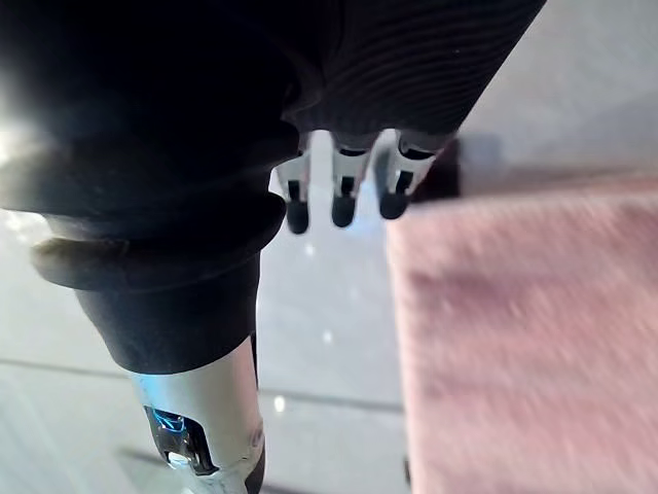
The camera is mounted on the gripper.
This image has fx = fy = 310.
In this image, the depth of pixel column 204, row 429 is roughly 0.08 meters.
From pixel column 107, row 309 to pixel column 289, row 87 it is 0.06 meters.
Pixel column 289, row 87 sits 0.06 meters from the camera.
In the comparison between pixel column 367, row 67 and pixel column 21, row 124, the closer to the camera is pixel column 21, row 124.
The image puts pixel column 107, row 309 at a depth of 0.06 meters.
Pixel column 155, row 400 lies at roughly 0.07 meters from the camera.
Relative to the camera, pixel column 173, row 297 sits at a depth of 0.06 meters.
